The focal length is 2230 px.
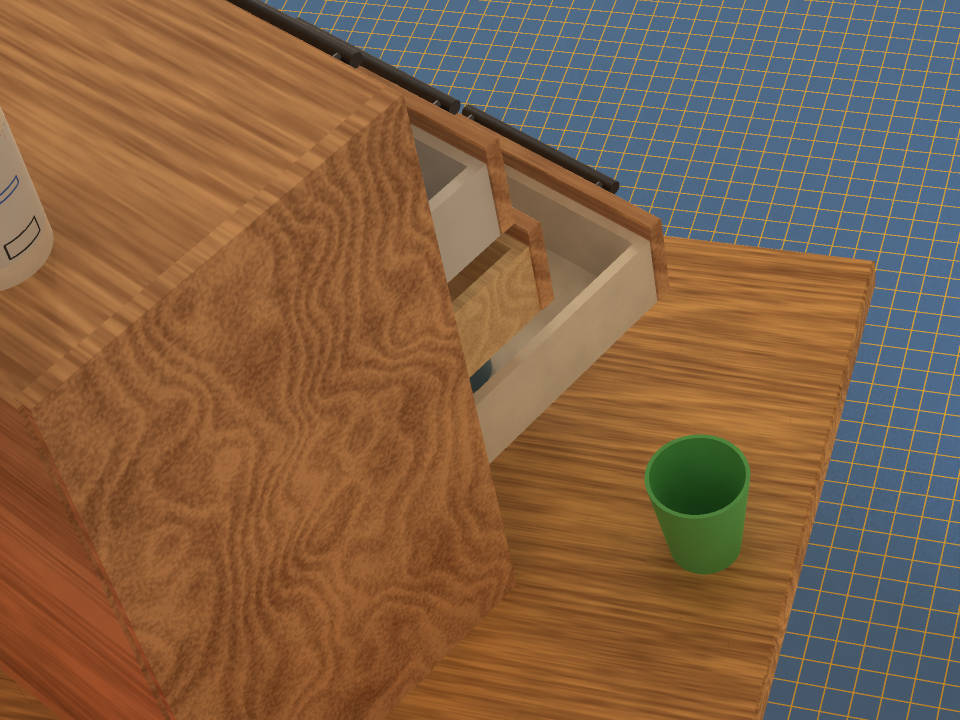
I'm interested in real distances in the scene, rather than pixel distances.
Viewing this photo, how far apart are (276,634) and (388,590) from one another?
0.334 feet

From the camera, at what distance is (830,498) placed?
8.079 ft

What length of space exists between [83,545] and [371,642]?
0.306 meters

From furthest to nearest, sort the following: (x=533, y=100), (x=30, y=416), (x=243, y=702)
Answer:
(x=533, y=100) > (x=243, y=702) > (x=30, y=416)

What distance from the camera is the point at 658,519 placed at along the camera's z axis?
151.6 centimetres

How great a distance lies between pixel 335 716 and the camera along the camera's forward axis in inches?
57.33

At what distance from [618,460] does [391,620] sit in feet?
0.815

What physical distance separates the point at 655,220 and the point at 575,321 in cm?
9.1

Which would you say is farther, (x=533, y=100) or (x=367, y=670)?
(x=533, y=100)

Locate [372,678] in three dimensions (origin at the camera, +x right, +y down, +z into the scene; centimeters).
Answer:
(-7.1, 21.0, 147.0)

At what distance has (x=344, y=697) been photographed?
4.770 feet

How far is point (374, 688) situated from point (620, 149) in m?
1.495

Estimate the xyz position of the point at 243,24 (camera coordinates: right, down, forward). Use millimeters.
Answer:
(-135, -191, 1271)

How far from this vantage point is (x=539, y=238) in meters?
1.418

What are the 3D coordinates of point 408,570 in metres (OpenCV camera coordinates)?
(-0.046, 0.136, 1.442)

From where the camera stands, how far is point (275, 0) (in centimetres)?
316.7

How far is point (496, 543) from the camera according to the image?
1513mm

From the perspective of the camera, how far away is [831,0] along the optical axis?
2995mm

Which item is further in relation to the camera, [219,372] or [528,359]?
[528,359]

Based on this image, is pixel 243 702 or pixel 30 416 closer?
pixel 30 416

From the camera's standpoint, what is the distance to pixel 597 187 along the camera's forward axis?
61.05 inches

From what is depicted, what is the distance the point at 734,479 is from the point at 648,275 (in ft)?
0.503

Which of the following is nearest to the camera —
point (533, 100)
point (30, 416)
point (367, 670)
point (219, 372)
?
point (30, 416)
